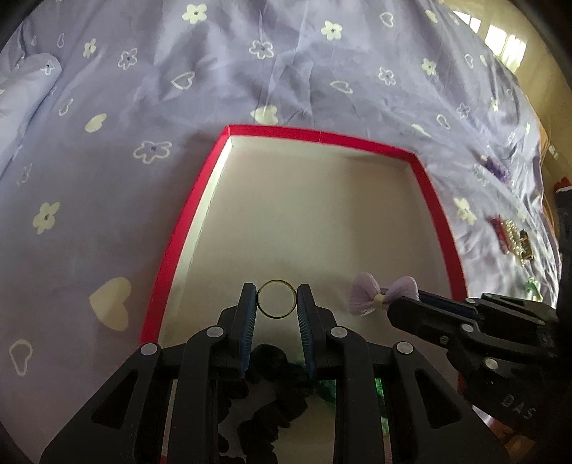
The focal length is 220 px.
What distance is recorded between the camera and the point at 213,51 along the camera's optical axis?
0.247 meters

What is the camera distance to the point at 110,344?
101 mm

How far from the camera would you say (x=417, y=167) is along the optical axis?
0.197 metres

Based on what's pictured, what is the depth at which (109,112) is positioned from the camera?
8.39 inches

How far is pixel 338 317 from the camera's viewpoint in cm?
13.5

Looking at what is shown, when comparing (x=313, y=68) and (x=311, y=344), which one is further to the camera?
(x=313, y=68)

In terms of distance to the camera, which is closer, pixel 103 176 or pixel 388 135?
pixel 103 176

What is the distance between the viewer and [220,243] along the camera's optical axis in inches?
6.33

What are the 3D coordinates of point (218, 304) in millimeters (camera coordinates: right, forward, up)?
(-37, 136, -46)

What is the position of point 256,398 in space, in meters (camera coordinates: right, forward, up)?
(-0.011, 0.095, -0.088)

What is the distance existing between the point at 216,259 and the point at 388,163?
206mm

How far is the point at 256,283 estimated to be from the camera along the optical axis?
0.147 meters

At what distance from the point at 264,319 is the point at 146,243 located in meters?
0.101

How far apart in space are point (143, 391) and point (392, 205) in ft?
0.736

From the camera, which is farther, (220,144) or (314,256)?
(220,144)

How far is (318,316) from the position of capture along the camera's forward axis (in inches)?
3.61

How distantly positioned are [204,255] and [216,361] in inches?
3.82
